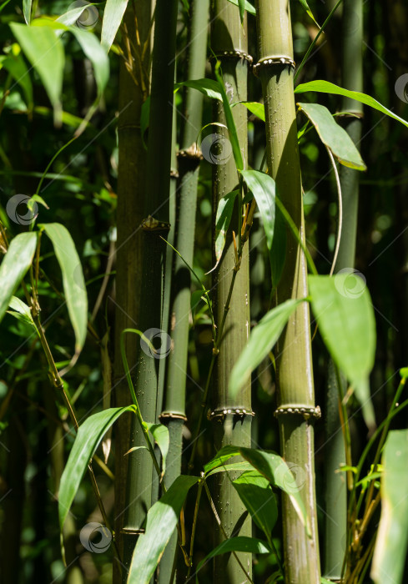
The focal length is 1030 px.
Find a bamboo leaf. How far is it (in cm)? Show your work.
Position in the image: (347, 329)
Opposite edges: (334, 278), (372, 425)
Size in the image = √((372 - 334)² + (425 - 278)²) = 152 px
Actual size ≈ 11.1 cm
Depth = focal length × actual size / size in the image = 1030 × 11.1 / 152 = 75.2 cm
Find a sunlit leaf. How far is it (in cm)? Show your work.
Position in the image: (70, 279)
Opposite edges: (57, 223), (80, 349)
Size in the image = √((80 - 57)² + (349 - 223)²) = 128 px
Actual size ≈ 10.9 cm
Depth = focal length × actual size / size in the image = 1030 × 10.9 / 128 = 87.7 cm
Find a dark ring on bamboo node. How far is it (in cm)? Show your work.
Position in the image: (299, 410)
Opposite edges: (275, 410), (320, 411)
Size in the image = √((320 - 275)² + (411 - 410)²) = 45 px
Actual size ≈ 4.2 cm
Depth = focal length × actual size / size in the image = 1030 × 4.2 / 45 = 96.1 cm
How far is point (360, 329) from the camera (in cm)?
74.5
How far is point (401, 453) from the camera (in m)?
0.789
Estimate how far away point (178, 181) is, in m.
1.279
